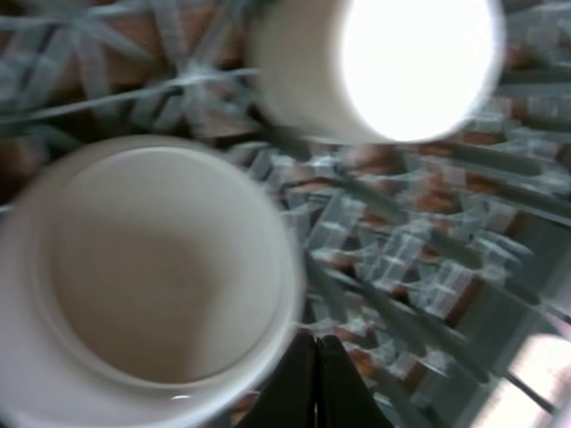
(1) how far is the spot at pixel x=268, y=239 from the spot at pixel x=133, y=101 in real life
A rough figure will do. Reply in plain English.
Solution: Roughly 4 inches in a straight line.
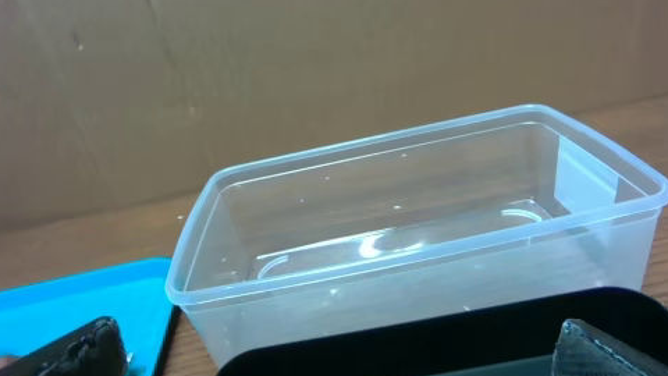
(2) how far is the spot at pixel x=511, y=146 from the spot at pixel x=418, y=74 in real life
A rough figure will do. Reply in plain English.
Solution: Roughly 8 inches in a straight line.
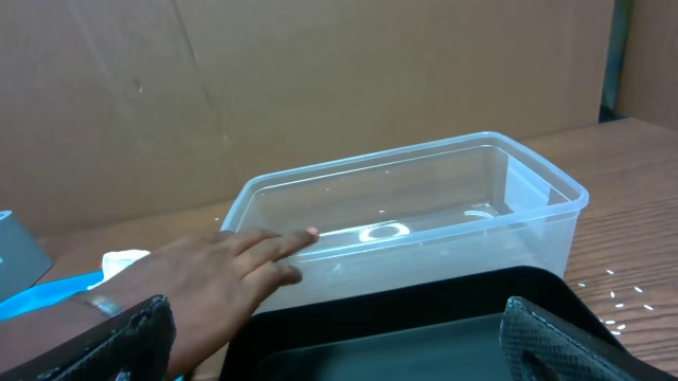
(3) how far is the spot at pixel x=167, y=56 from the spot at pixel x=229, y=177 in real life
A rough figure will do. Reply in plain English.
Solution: Roughly 9 inches in a straight line.
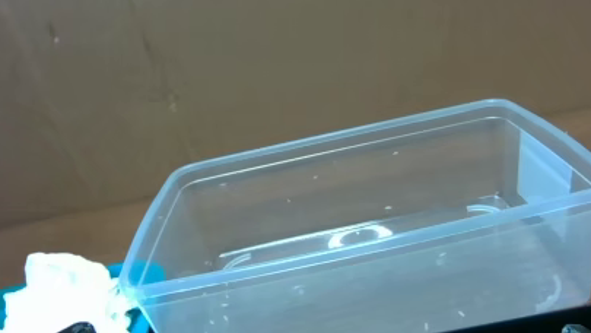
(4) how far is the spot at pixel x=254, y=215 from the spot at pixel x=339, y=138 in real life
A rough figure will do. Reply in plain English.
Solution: Roughly 4 inches in a straight line.
